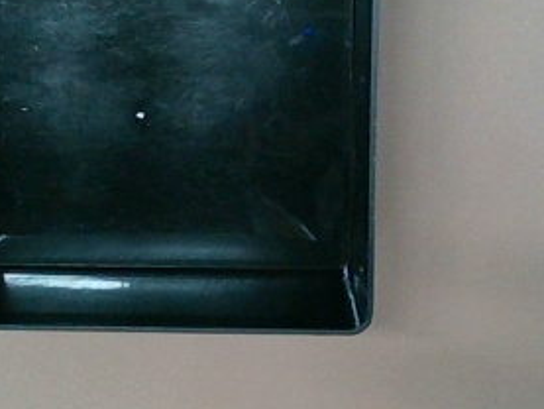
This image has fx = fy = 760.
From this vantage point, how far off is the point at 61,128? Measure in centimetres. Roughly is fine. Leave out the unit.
55

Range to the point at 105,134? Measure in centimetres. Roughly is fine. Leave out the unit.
55

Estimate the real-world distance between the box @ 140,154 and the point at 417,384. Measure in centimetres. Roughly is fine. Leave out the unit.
27

